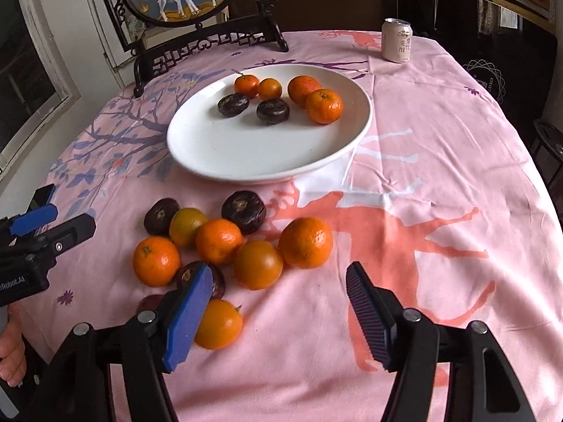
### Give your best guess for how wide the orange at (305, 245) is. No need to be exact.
It measures about 4 cm.

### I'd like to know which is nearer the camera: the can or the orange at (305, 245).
The orange is nearer the lens.

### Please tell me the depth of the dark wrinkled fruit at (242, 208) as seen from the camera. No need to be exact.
Depth: 21 cm.

